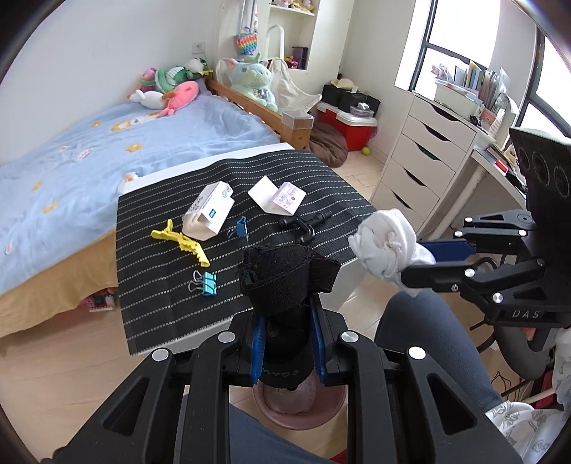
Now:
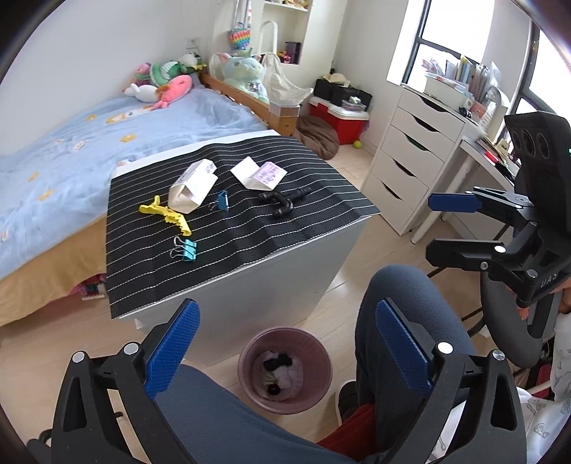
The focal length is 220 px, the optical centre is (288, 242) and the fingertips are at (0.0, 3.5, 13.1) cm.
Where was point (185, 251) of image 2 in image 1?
[204, 285]
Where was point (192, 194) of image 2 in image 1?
[209, 221]
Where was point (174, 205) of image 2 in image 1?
[189, 231]
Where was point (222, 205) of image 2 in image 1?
[240, 232]
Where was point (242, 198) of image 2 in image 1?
[261, 224]
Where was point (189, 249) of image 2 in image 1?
[209, 283]
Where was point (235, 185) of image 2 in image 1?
[253, 208]
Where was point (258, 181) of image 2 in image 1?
[278, 205]
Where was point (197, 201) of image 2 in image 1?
[214, 229]
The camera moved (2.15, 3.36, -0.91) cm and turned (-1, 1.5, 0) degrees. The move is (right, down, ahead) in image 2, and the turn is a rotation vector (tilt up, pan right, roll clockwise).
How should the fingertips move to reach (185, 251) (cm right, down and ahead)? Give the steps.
Match in image 1: (204, 285)
Lens distortion: too large to triangulate
Depth by eye: about 23.7 cm
Right of the camera: about -12.1 cm
Down from the camera: about 1.1 cm
From the fingertips = (right, down, depth) - fingertips = (-12.1, 1.1, 23.7) - (0.0, 3.5, 13.1) = (-12.1, -2.4, 10.6) cm
Is that point where the fingertips would close? no
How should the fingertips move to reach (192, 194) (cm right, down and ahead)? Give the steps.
Match in image 1: (209, 221)
Lens distortion: too large to triangulate
Depth by eye: about 25.9 cm
Right of the camera: about -12.2 cm
Down from the camera: about -6.1 cm
From the fingertips = (right, down, depth) - fingertips = (-12.2, -6.1, 25.9) - (0.0, 3.5, 13.1) = (-12.2, -9.6, 12.8) cm
Is that point where the fingertips would close? no
